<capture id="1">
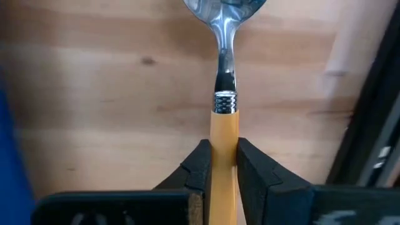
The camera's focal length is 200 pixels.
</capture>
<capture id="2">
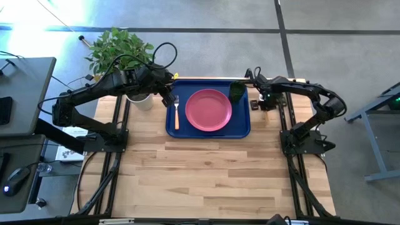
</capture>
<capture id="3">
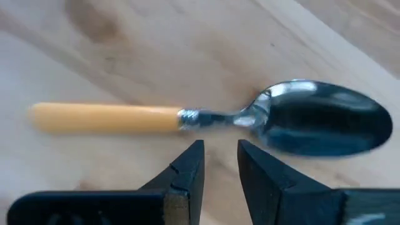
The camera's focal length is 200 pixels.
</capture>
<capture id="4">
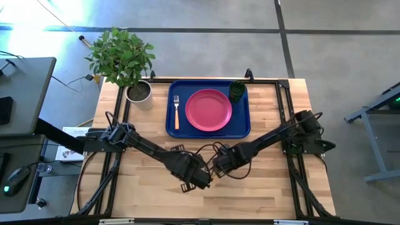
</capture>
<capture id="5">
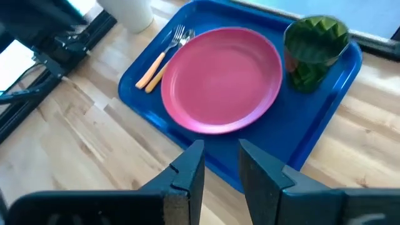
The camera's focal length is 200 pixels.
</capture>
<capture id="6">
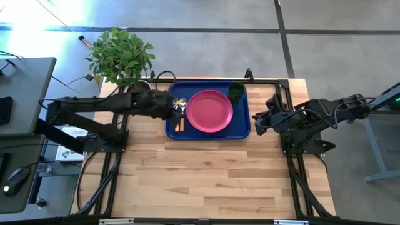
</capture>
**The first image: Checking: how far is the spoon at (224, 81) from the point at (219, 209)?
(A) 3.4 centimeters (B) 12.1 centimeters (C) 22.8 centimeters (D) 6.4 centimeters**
(D)

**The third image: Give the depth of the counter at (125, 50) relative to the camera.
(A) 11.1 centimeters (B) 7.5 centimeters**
(A)

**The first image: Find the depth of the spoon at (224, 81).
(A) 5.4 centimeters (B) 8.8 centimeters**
(B)

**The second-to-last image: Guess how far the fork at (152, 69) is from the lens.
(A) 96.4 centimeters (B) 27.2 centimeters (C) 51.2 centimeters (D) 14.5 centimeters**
(C)

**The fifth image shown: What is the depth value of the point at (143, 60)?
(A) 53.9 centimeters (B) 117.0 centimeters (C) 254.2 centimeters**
(A)

